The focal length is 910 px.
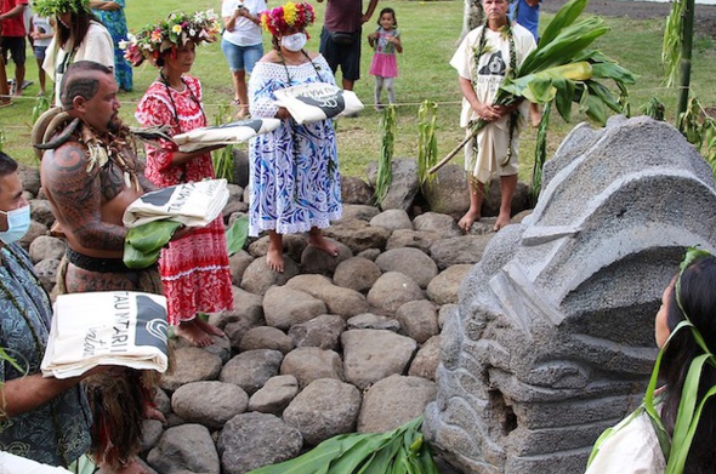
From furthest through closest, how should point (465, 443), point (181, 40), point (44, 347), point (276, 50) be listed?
point (276, 50)
point (181, 40)
point (465, 443)
point (44, 347)

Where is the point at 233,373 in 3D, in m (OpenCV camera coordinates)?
(-0.66, 0.73, 4.80)

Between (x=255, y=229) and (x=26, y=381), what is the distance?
2995mm

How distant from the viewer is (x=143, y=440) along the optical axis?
4294 millimetres

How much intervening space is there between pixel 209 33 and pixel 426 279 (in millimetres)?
2044

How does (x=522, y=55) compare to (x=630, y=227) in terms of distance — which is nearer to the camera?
(x=630, y=227)

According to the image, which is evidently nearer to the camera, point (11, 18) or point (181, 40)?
point (181, 40)

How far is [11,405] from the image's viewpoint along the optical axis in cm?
284

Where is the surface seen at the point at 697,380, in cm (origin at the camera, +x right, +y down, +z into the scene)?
(75, 32, 203)

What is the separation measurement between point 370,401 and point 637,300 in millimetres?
1600

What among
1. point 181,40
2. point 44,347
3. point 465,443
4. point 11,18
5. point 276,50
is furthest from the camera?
point 11,18

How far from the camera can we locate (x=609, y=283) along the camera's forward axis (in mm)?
3299

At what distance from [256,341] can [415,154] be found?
3.64 metres

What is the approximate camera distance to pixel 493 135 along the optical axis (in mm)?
6318

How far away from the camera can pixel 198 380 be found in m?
4.77

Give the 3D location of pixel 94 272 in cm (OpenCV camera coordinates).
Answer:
(-118, 16, 400)

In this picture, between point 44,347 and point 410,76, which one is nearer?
point 44,347

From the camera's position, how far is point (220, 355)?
196 inches

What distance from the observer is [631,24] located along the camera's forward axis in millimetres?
14201

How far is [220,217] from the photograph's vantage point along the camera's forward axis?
493 centimetres

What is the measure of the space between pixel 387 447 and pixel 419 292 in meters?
1.82

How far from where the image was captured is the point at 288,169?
5736 mm

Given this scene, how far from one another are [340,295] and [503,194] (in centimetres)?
166
